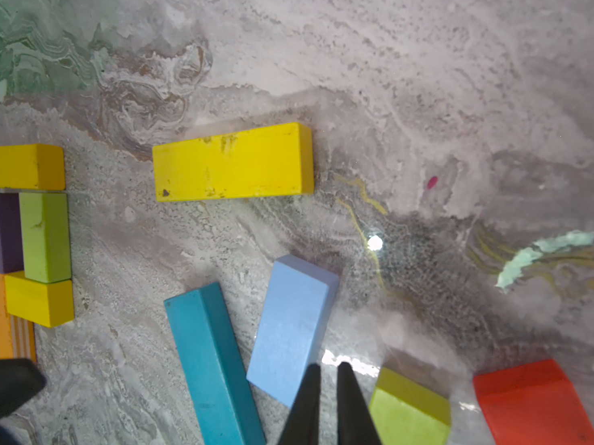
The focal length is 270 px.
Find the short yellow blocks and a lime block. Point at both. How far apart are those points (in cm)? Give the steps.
Short yellow blocks: pixel (20, 167), depth ≈ 19.5 cm
Lime block: pixel (45, 236), depth ≈ 19.2 cm
Offset in the image plane ≈ 5.1 cm
Depth offset = 19.5 − 19.2 = 0.3 cm
Total distance = √(offset in the image plane² + depth offset²) = √(5.1² + 0.3²) = 5.1 cm
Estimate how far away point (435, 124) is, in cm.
10.9
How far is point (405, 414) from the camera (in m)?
0.11
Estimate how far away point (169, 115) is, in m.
0.16
